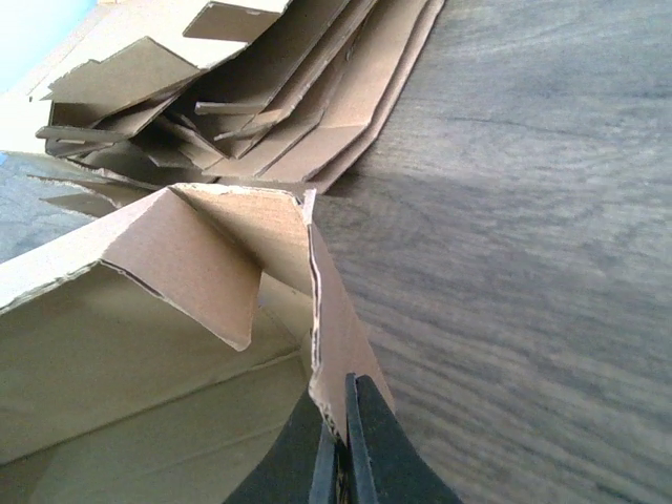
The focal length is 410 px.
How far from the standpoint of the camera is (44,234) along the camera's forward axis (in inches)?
14.90

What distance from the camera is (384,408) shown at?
0.073 meters

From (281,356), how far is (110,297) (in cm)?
7.8

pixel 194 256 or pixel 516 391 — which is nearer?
pixel 194 256

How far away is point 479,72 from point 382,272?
12.6 cm

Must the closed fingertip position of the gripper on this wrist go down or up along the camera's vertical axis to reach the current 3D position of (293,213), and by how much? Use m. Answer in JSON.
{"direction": "up", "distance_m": 0.043}

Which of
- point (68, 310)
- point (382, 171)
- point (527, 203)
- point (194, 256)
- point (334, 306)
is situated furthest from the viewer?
point (382, 171)

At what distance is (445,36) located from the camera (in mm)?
252

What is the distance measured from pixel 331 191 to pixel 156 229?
0.135m

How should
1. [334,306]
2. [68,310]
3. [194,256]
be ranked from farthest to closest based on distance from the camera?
[68,310] → [194,256] → [334,306]

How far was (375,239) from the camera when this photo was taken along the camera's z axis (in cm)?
20.3

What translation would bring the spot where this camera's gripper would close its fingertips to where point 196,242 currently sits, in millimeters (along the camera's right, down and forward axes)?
(-42, -37, 24)

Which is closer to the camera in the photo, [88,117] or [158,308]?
[158,308]

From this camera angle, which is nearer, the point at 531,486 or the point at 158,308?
the point at 531,486

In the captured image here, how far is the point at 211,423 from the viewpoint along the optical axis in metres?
0.185

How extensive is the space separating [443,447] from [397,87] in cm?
19.4

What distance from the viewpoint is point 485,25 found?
24.0 centimetres

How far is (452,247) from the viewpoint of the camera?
7.18 inches

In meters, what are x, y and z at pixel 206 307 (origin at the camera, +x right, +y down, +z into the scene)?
(-0.035, 0.015, 0.113)

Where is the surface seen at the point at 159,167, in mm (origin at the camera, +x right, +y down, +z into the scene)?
(-119, -57, 277)

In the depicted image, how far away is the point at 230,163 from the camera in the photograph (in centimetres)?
25.2

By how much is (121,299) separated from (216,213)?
55 mm

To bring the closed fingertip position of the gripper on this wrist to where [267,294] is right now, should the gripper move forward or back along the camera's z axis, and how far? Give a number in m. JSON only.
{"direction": "forward", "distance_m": 0.063}

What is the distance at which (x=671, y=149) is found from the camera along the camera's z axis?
6.25 inches

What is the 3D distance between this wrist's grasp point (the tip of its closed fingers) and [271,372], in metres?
0.099

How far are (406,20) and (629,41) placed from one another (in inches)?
4.89

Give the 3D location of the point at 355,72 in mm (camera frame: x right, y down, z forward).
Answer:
(14, -115, 261)
